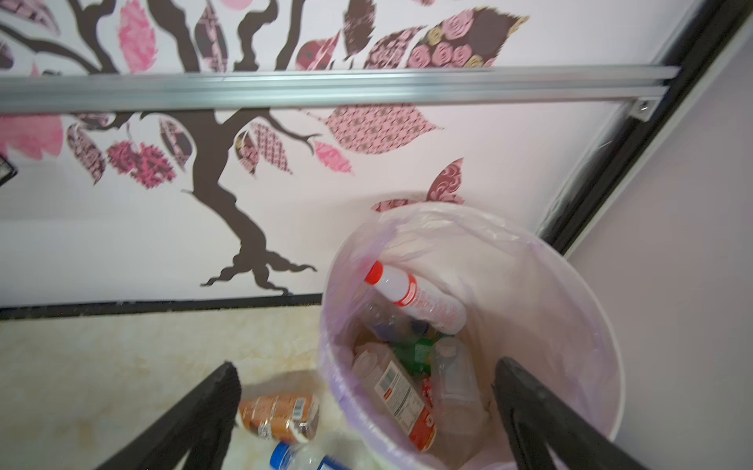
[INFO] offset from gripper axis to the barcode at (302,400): 92 millimeters left, 313 millimeters down.
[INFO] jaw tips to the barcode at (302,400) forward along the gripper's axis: 181 millimeters.
